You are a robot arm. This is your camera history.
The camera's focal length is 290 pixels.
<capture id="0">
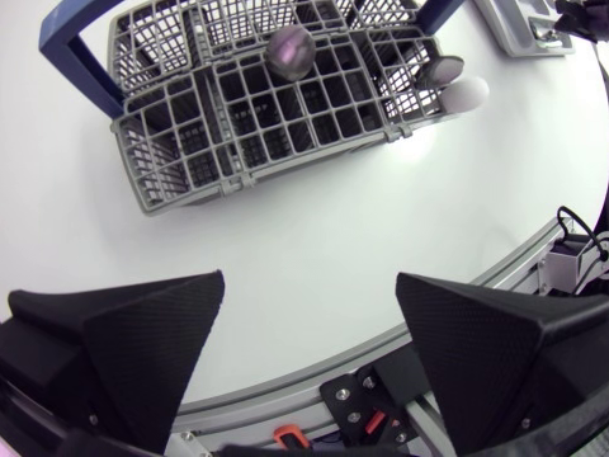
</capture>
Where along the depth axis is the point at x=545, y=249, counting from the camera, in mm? Along the camera's viewing axis, the point at x=545, y=249 is 288 millimeters out.
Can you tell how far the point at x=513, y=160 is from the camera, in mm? From where the picture was taken, the point at x=513, y=160 is about 311 millimeters away.
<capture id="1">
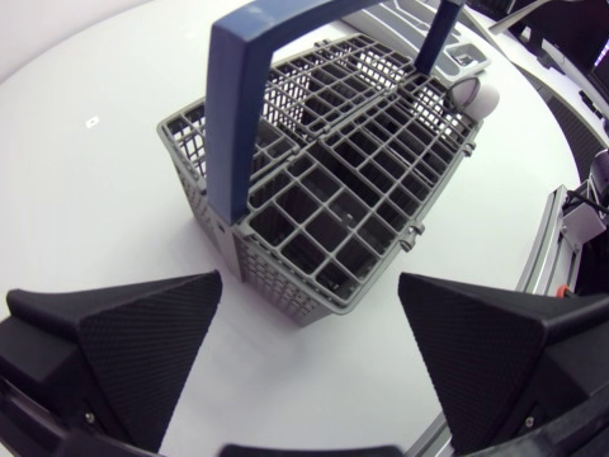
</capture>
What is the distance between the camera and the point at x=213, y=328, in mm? Along the camera's viewing axis, the point at x=213, y=328 is 219 millimeters out.
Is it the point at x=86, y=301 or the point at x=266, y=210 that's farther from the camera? Depth comparison of the point at x=86, y=301 and the point at x=266, y=210: the farther is the point at x=266, y=210.
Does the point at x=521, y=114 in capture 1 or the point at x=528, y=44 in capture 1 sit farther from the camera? Depth comparison of the point at x=521, y=114 in capture 1 and the point at x=528, y=44 in capture 1: the farther is the point at x=528, y=44 in capture 1.
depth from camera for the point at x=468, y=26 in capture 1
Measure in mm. Along the camera's viewing axis, the point at x=468, y=26 in capture 1 is 854 millimeters out.
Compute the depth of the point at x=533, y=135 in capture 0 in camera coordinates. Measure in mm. The point at x=533, y=135 in capture 0 appears at a camera distance of 315 millimeters.
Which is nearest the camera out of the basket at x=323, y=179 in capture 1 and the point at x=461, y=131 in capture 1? When the basket at x=323, y=179 in capture 1 and the point at x=461, y=131 in capture 1 are compared by distance to the camera, the closer is the basket at x=323, y=179 in capture 1.
